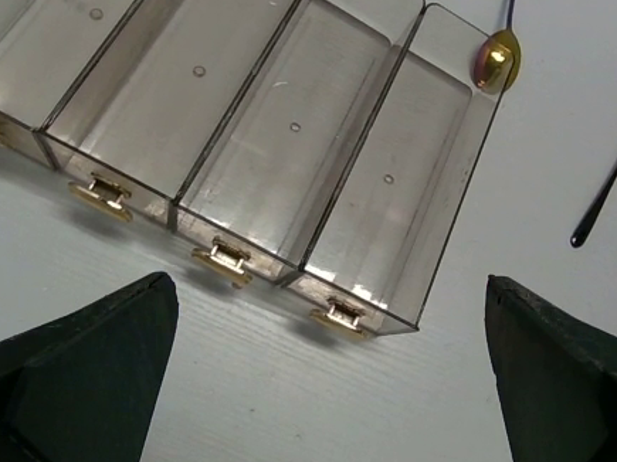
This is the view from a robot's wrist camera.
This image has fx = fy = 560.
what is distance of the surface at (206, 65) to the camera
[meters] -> 0.401 m
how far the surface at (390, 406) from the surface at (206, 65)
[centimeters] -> 27.1 cm
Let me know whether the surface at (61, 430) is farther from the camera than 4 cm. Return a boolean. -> true
